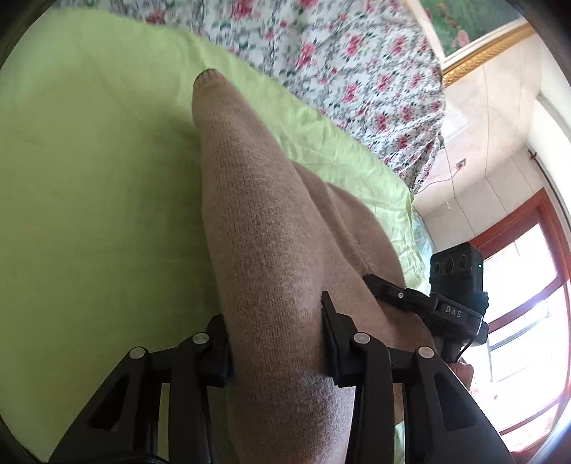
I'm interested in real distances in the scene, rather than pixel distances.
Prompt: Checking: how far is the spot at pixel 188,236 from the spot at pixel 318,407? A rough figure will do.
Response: 135 mm

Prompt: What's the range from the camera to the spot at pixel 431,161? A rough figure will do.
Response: 668 mm

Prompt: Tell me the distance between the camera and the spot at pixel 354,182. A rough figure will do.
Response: 427 mm

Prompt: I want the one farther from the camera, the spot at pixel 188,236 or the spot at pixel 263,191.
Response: the spot at pixel 188,236

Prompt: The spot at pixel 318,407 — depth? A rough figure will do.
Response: 68 mm

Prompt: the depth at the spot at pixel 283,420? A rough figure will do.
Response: 63 mm

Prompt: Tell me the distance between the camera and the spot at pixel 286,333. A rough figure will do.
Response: 81 mm

